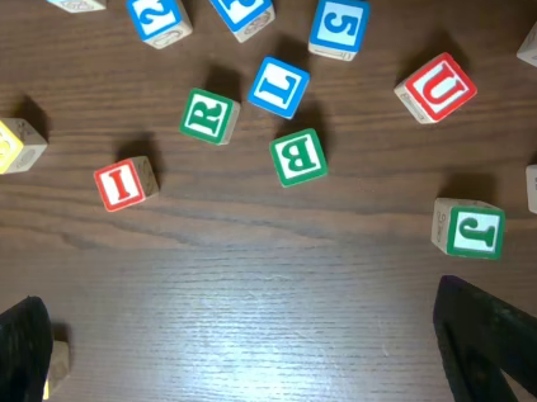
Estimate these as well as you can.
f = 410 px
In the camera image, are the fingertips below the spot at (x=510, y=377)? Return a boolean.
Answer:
false
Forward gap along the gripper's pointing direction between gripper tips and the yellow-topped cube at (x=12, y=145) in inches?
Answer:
about 7.9 in
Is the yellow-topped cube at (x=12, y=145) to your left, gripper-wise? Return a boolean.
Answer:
true
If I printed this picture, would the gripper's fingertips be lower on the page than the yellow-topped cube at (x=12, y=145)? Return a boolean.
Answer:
true
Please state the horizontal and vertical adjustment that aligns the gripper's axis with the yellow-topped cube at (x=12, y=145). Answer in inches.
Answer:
left 6.1 in, down 1.2 in
